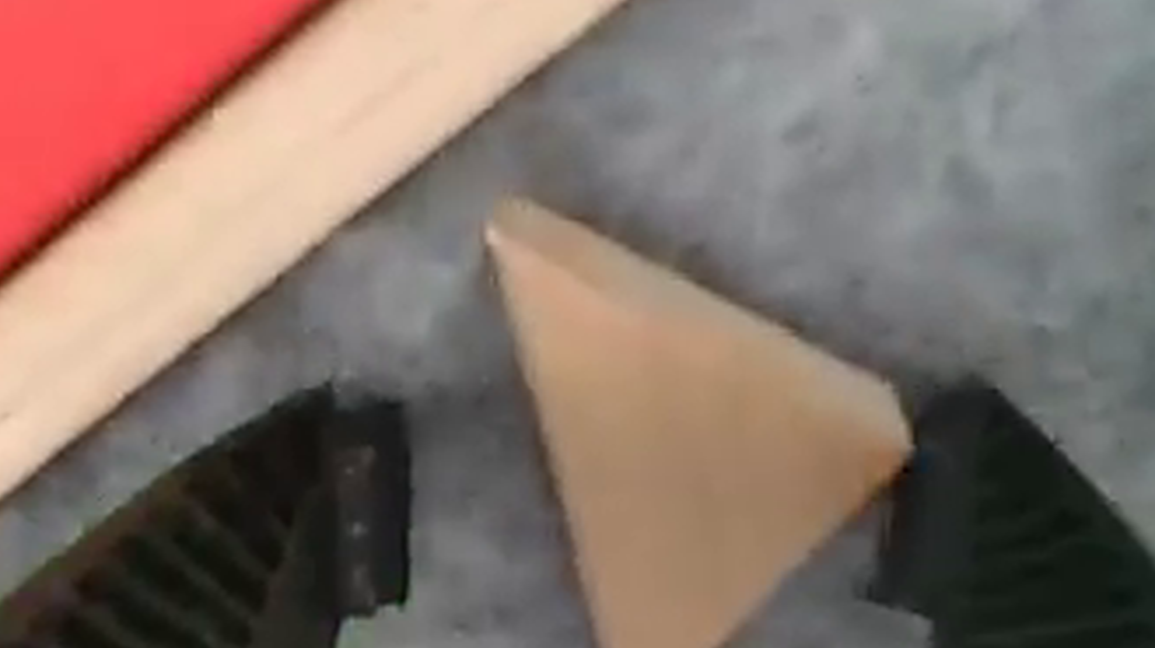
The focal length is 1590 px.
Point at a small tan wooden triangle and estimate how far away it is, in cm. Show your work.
Position in the image: (715, 443)
Endpoints: (553, 464), (873, 376)
Apparent size = sqrt((873 - 553)^2 + (464 - 376)^2) = 332 px
True size ≈ 2.4 cm
Distance = focal length * true size / apparent size = 1590 * 2.4 / 332 = 11.5 cm
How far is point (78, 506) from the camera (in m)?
0.119
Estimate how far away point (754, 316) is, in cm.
11.2
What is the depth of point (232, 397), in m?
0.115
